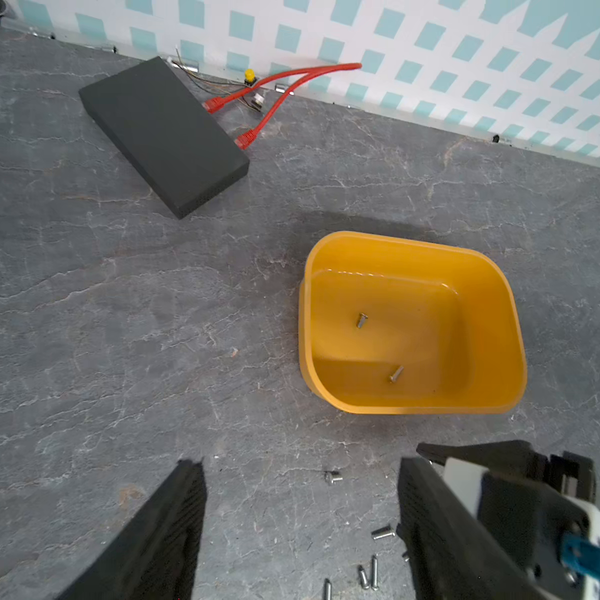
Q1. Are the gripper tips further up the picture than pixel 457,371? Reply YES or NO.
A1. NO

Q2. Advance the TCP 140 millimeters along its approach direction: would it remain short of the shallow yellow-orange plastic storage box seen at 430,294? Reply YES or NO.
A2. YES

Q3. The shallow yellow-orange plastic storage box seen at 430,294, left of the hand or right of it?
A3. right

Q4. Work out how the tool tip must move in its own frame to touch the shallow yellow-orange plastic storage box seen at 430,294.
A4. 168 millimeters to the right, 106 millimeters down and 311 millimeters forward

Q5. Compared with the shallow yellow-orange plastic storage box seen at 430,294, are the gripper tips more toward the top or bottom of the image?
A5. bottom

